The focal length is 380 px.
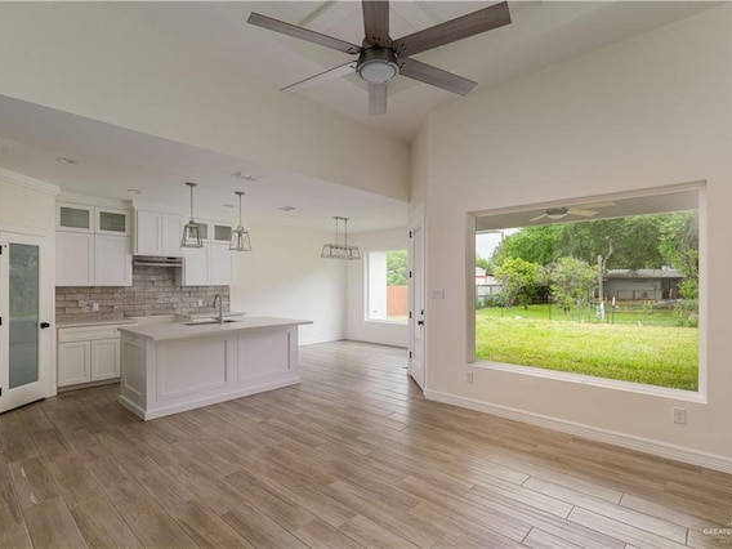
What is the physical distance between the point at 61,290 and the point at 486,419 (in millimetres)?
5816

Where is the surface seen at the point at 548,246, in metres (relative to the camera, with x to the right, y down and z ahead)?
(1.96, -0.30, 4.08)

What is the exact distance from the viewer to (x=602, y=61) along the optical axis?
11.1 feet

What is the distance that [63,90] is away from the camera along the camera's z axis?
2.62 m

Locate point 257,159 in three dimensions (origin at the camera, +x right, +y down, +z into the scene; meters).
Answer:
(-1.07, -1.13, 3.71)

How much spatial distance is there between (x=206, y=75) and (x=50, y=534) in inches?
137

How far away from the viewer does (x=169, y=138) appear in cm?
312

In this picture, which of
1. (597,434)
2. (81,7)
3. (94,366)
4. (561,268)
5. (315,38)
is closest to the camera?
(315,38)

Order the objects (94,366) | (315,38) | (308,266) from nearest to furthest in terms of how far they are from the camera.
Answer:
(315,38), (94,366), (308,266)

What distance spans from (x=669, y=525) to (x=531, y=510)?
757 millimetres

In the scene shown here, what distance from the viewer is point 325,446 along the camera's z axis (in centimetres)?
330

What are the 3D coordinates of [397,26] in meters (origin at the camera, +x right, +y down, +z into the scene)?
(0.27, -2.14, 3.28)

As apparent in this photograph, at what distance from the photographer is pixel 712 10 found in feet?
9.54

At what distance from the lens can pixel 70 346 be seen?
5017 mm

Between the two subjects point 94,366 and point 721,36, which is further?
point 94,366

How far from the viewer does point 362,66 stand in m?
2.34

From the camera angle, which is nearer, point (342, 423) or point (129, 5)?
point (129, 5)

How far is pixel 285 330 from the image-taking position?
17.5 feet

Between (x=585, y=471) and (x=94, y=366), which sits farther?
(x=94, y=366)

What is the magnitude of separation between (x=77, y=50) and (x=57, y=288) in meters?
3.82

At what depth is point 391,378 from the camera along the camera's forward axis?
563 centimetres

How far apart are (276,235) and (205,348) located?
4.15 m

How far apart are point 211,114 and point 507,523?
383 centimetres
